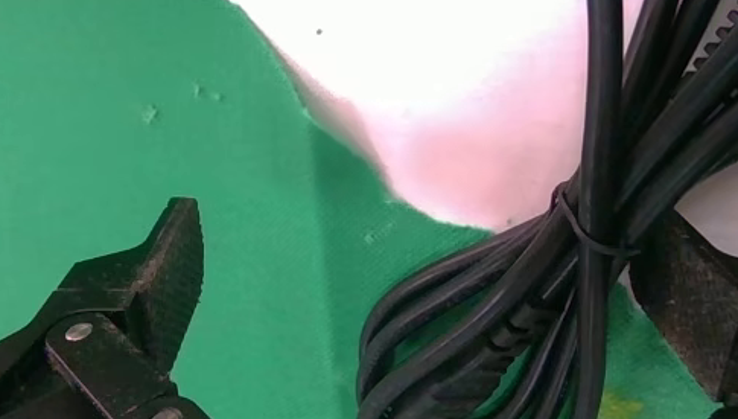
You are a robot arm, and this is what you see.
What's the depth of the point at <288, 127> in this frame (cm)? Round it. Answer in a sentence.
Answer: The point at <288, 127> lies at roughly 20 centimetres from the camera.
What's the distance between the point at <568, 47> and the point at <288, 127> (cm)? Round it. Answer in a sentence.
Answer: The point at <288, 127> lies at a distance from the point at <568, 47> of about 9 centimetres.
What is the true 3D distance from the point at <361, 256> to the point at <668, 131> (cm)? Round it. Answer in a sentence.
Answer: The vector from the point at <361, 256> to the point at <668, 131> has a length of 11 centimetres.
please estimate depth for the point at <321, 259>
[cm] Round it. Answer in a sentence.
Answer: Seen from the camera, the point at <321, 259> lies at a depth of 22 centimetres.
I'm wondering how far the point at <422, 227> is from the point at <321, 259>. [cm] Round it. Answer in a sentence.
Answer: The distance separating the point at <321, 259> and the point at <422, 227> is roughly 4 centimetres.
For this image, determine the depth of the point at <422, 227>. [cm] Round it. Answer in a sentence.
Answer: The point at <422, 227> appears at a camera distance of 19 centimetres.
